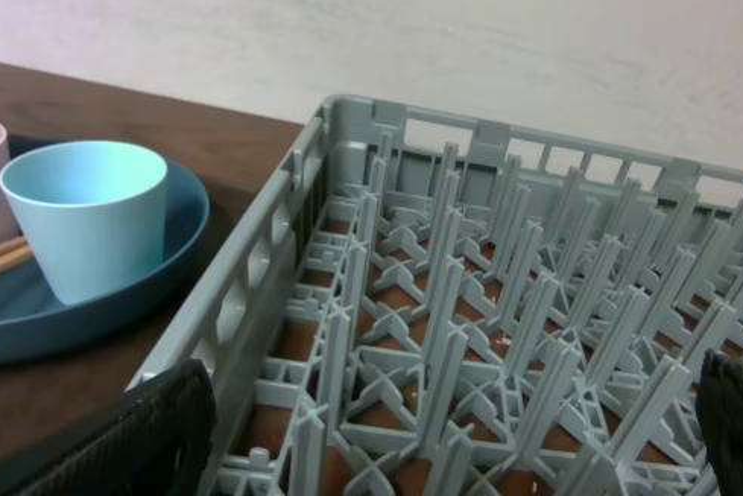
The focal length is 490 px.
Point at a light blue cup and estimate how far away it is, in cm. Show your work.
Position in the image: (81, 186)
Opposite edges: (68, 143), (133, 280)
Size in pixels = sqrt((133 - 68)**2 + (280 - 143)**2) = 152 px
Real size ~ 8.9 cm
Depth = focal length * real size / size in pixels = 490 * 8.9 / 152 = 28.7 cm
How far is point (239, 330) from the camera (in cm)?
23.5
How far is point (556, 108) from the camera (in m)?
0.579
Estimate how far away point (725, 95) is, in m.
0.563
